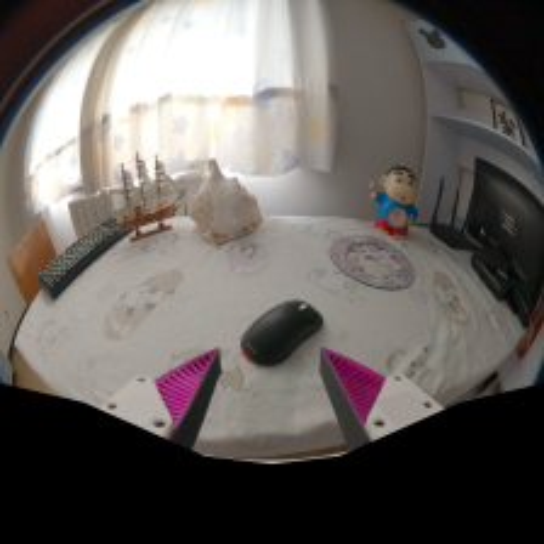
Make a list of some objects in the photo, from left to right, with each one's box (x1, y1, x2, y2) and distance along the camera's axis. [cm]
1. wooden model ship: [117, 153, 187, 240]; 49.9 cm
2. white conch shell: [189, 160, 262, 243]; 47.1 cm
3. black computer mouse: [240, 301, 323, 367]; 26.3 cm
4. purple round mat: [330, 236, 415, 289]; 44.9 cm
5. cartoon boy figurine: [369, 165, 418, 236]; 52.2 cm

